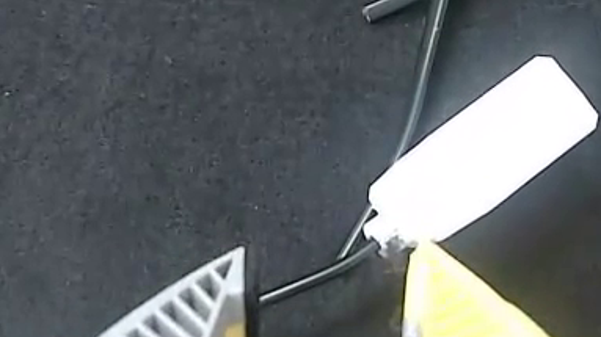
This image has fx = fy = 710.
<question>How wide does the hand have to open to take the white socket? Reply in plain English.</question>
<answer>To grasp the white socket, the gripper must open about 2.1 centimeters.</answer>
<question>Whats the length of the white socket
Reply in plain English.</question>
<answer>Measured end to end, the white socket is approximately 5.7 centimeters.</answer>
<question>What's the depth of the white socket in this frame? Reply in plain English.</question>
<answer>The white socket has a depth from the camera of 15.8 centimeters.</answer>
